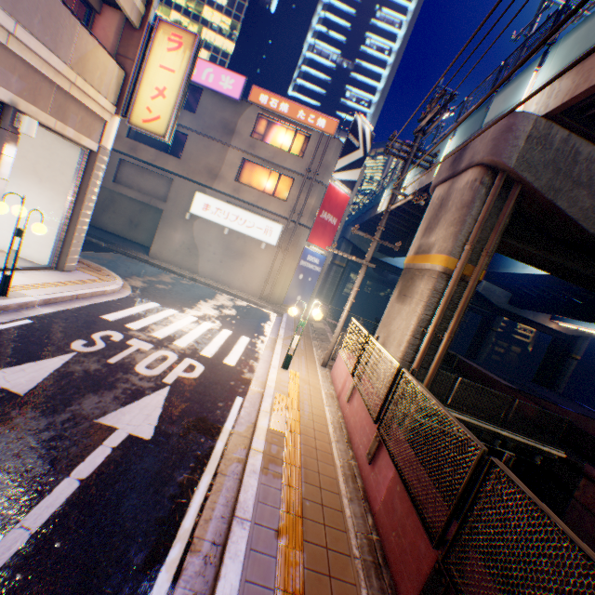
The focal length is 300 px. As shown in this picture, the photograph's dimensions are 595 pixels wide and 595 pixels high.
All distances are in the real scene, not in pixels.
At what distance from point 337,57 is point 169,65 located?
46400 millimetres

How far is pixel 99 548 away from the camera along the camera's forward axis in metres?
3.09

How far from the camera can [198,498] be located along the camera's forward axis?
408cm

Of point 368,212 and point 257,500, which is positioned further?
point 368,212

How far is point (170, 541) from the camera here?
341cm

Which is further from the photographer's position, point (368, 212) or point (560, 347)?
point (560, 347)

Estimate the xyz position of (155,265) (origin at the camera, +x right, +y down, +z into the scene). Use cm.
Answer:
(-895, -202, 1878)

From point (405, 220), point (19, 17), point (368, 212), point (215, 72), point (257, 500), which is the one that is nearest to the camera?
point (257, 500)

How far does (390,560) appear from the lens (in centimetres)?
387

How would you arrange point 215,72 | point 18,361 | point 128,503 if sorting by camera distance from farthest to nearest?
point 215,72 > point 18,361 > point 128,503

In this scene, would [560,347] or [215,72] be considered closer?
[215,72]

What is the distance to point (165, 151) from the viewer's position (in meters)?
20.3

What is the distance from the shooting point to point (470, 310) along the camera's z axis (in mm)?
51719

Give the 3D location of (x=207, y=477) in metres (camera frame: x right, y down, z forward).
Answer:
(-1.35, 2.71, 4.49)

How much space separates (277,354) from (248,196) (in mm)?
13103

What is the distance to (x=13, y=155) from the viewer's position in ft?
24.3

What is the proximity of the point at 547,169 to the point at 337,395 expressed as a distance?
854 centimetres

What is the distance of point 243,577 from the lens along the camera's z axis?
3.13 m

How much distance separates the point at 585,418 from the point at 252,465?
2145 centimetres

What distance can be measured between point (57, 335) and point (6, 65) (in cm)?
602

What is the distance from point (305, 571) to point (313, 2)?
6164 centimetres

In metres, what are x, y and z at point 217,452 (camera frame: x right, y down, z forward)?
(-1.37, 2.64, 5.07)

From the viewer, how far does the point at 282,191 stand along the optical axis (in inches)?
805
